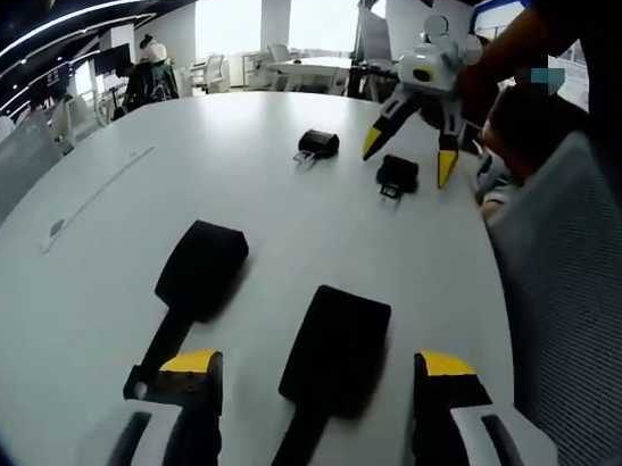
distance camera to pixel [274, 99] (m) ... 0.585
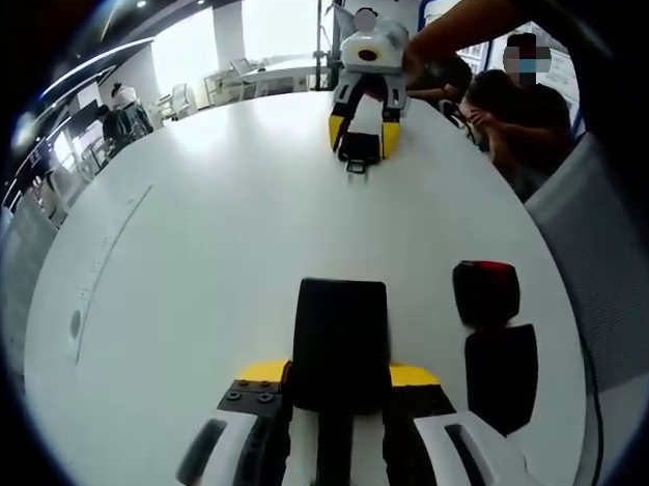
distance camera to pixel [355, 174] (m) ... 0.234
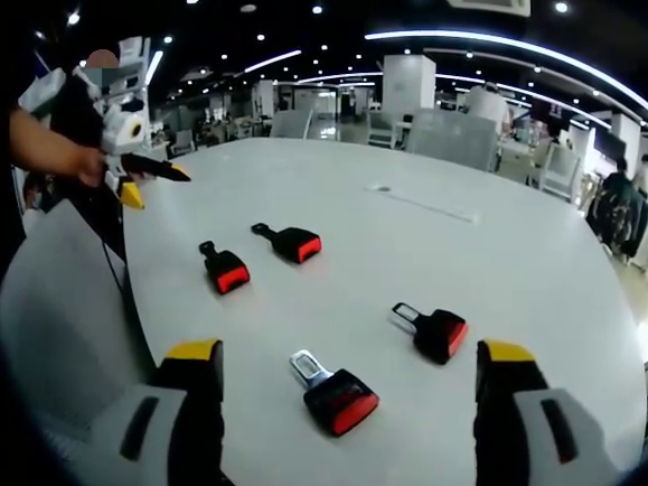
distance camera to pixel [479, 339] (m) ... 0.211
